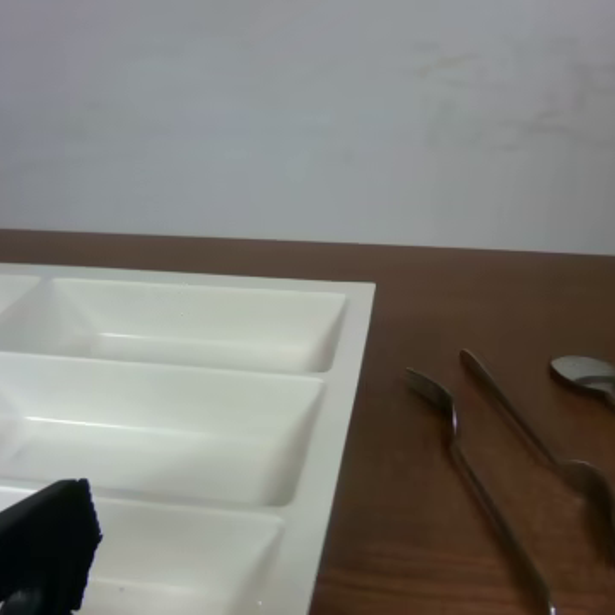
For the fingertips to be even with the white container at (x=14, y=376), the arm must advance 0.23 meters.
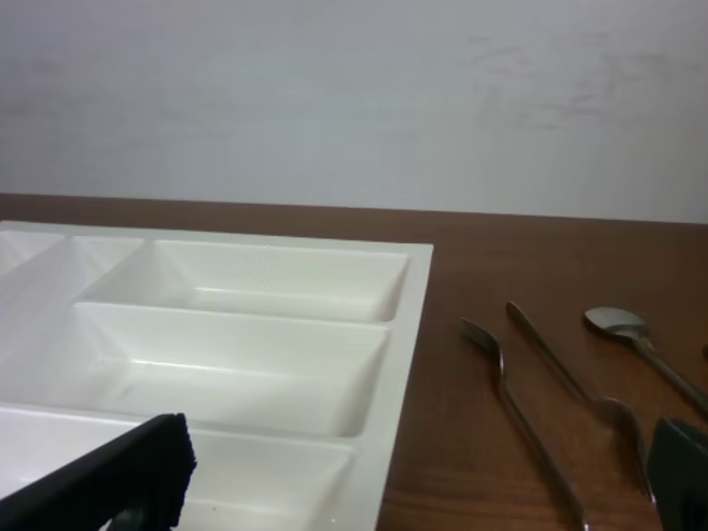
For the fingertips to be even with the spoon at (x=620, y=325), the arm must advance 0.27 meters.
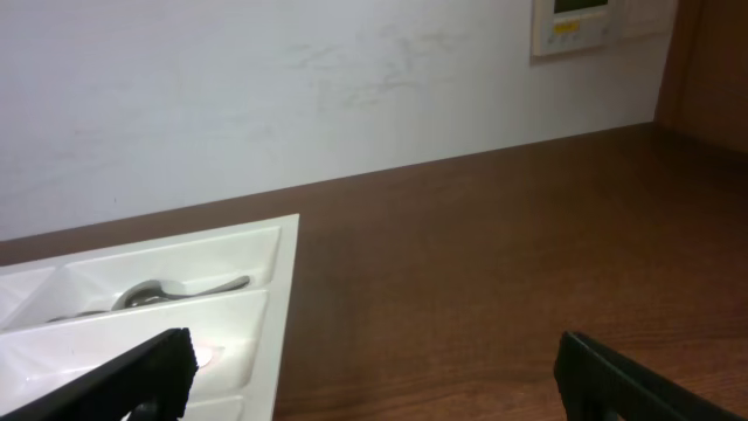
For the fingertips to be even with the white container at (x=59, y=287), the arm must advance 0.25 meters.
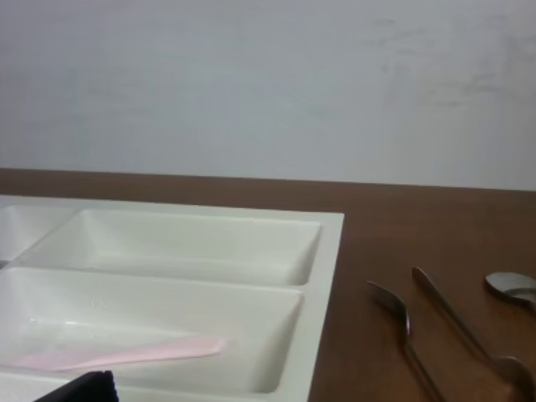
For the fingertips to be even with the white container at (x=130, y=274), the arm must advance 0.23 meters.
